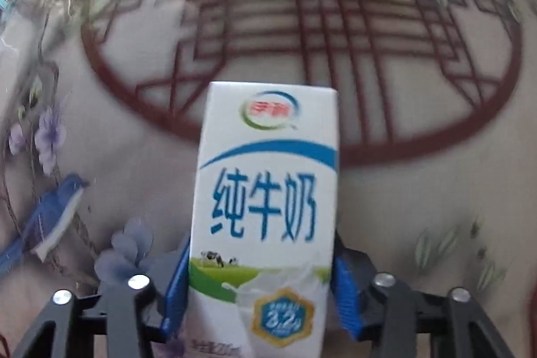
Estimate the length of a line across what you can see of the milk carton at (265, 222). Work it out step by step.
Physical size ≈ 5.1 cm
Edge pixels: (192, 216), (334, 228)
Size in the image = √((334 − 192)² + (228 − 216)²) = 143 px
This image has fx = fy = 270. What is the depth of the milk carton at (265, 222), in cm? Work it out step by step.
Distance = focal length × physical size / size in the image = 270 × 5.1 / 143 = 9.6 cm
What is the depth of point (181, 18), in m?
0.16
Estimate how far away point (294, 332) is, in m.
0.08
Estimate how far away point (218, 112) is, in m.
0.10
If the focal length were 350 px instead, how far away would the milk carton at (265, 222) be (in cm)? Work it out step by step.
Distance = focal length × physical size / size in the image = 350 × 5.1 / 143 = 12.5 cm
